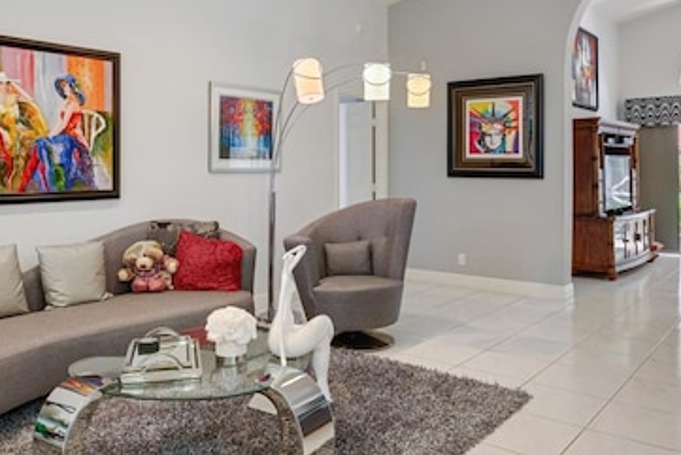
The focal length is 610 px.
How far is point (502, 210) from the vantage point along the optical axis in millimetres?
6108

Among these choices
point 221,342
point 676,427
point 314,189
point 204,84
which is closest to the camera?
point 221,342

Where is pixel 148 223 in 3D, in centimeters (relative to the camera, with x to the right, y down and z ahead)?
(-137, -3, 428)

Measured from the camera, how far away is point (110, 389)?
2.27m

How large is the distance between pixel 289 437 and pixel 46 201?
2420 millimetres

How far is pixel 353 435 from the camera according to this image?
2887 mm

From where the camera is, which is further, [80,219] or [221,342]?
[80,219]

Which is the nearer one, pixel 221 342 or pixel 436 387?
pixel 221 342

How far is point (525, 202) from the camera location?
597cm

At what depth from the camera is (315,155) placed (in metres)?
5.86

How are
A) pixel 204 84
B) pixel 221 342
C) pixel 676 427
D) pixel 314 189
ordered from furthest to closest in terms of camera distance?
pixel 314 189 → pixel 204 84 → pixel 676 427 → pixel 221 342

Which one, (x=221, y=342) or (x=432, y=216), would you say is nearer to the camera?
(x=221, y=342)

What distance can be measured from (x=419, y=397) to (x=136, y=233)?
2199 mm

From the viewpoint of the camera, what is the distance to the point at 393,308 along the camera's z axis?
14.1 ft

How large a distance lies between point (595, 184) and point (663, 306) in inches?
71.2

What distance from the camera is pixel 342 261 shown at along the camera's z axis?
457 cm

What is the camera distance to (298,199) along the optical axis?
5700 mm

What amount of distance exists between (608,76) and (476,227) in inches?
161

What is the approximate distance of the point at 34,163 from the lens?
3.75 metres

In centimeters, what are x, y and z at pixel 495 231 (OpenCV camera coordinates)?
(155, 3, 615)

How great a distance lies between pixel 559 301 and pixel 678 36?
5071 mm

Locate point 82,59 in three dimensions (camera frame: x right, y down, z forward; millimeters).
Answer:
(-1727, -1124, 3941)

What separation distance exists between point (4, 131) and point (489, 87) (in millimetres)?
4395
